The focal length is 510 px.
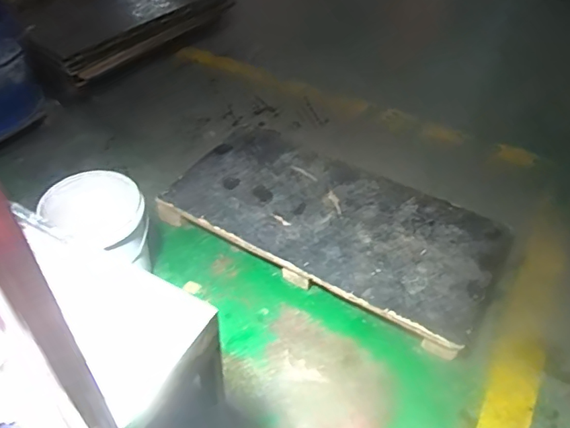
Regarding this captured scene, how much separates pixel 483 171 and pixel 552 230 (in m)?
0.467

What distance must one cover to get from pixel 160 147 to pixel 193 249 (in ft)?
2.345

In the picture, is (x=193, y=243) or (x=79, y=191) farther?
(x=193, y=243)

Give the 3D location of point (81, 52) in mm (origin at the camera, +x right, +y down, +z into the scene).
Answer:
(-989, -783, 2469)

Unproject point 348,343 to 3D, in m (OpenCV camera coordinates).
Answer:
(0.208, 0.425, 1.683)

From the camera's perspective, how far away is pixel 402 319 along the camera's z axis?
164.4 centimetres

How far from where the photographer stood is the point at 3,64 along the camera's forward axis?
204.0cm

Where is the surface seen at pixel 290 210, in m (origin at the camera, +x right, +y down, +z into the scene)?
(0.021, -0.014, 1.946)

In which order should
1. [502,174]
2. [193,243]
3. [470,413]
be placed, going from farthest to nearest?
[502,174] → [193,243] → [470,413]

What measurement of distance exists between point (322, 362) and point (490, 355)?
0.532 m

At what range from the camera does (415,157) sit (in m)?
2.569

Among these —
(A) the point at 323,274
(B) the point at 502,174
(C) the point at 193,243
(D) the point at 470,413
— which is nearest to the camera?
(D) the point at 470,413

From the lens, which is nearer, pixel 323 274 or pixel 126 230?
pixel 126 230

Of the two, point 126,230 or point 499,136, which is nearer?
point 126,230

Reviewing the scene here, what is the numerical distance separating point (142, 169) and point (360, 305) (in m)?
1.238

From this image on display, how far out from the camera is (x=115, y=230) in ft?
4.895

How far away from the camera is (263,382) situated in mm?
1579

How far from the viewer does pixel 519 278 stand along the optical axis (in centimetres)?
193.2

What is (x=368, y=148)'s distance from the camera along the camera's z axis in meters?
2.556

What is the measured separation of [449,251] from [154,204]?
3.639ft

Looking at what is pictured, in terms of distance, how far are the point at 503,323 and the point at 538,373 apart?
201 millimetres

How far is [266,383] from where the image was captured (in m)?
1.575

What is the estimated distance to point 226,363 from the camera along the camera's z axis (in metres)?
1.616
